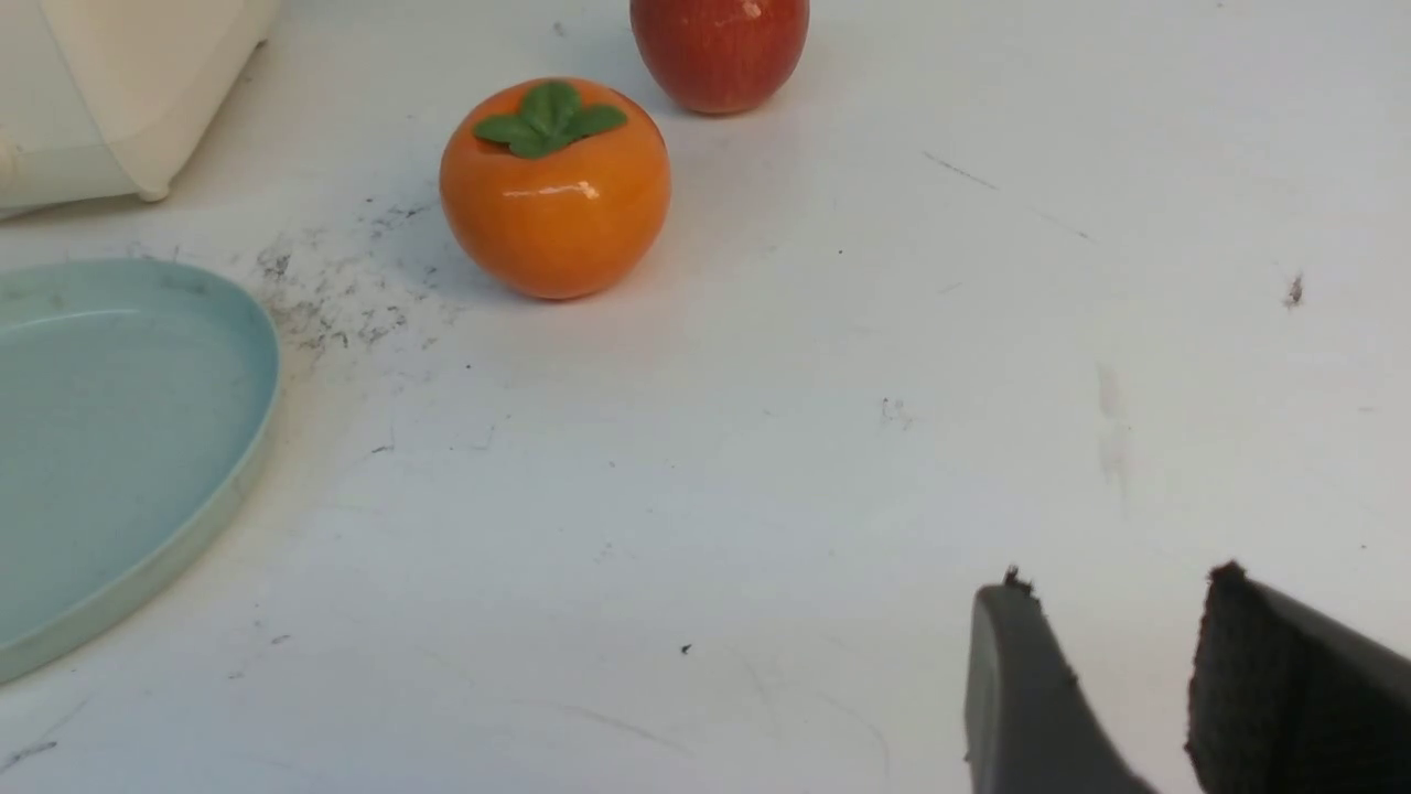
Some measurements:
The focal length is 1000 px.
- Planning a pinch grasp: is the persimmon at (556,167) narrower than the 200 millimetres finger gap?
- Yes.
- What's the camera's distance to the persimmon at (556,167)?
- 336 millimetres.
